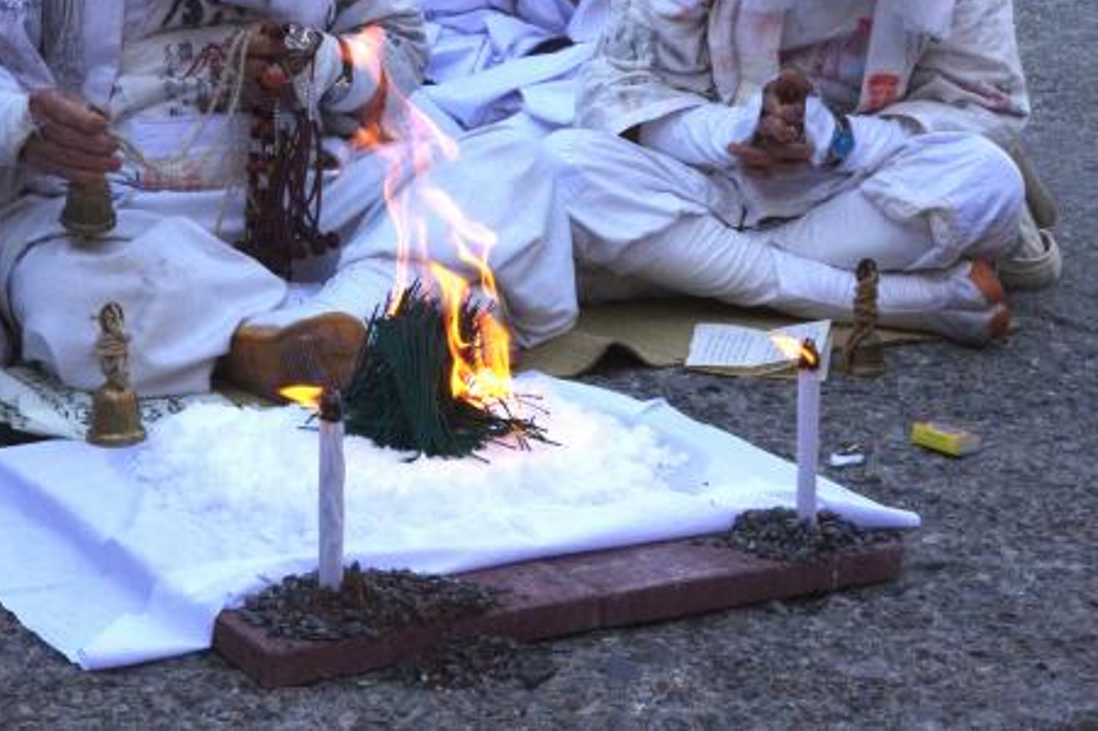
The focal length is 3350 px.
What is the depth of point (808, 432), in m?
5.166
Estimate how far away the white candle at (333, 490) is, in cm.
460.8
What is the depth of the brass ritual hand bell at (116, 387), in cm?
599.4
